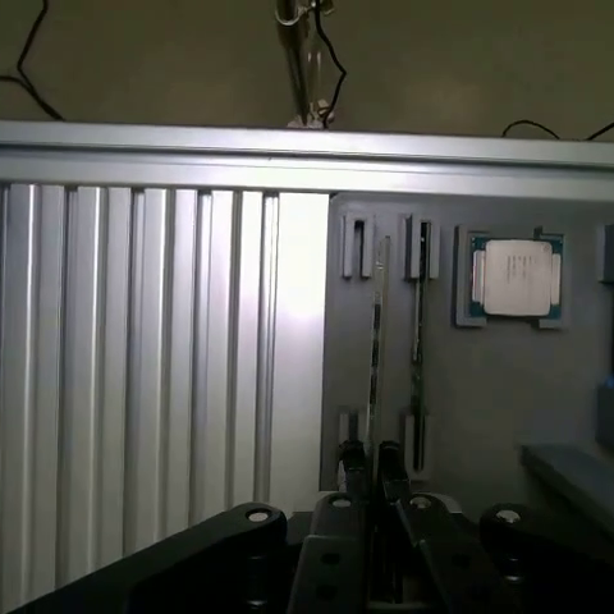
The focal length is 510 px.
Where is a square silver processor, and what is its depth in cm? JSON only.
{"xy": [517, 274], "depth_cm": 27.8}
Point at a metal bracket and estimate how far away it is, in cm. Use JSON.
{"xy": [352, 220], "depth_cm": 26.9}
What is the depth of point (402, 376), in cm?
29.2
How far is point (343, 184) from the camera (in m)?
0.296
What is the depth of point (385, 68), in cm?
115.5
